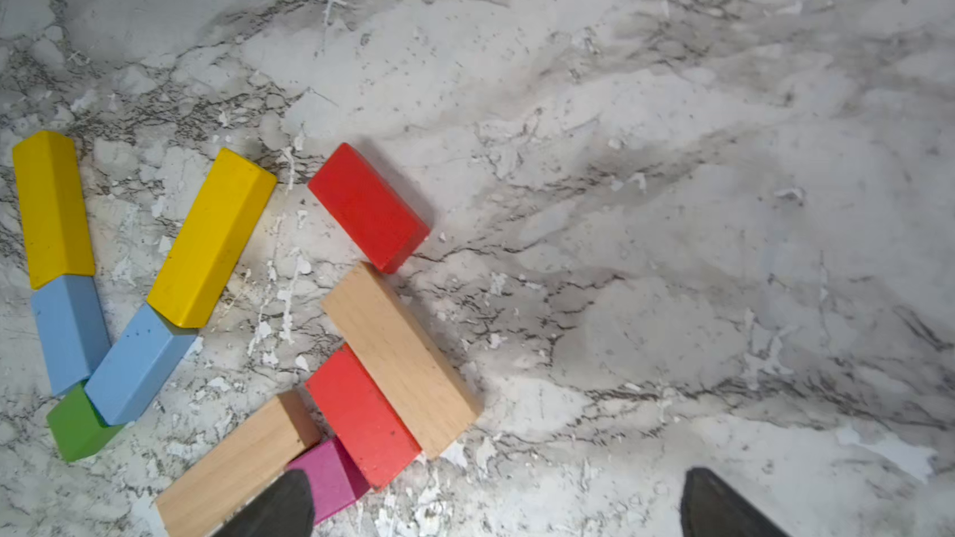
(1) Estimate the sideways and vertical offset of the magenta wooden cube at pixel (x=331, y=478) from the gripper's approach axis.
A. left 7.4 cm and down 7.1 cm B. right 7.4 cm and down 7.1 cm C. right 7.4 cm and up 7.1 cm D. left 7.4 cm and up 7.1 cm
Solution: A.
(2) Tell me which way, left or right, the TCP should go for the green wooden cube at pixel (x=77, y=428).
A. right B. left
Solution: B.
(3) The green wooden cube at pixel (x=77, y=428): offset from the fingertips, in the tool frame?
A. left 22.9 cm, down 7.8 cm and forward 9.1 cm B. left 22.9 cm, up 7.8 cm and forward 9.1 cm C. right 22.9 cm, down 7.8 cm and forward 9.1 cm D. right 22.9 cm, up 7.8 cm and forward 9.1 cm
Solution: A.
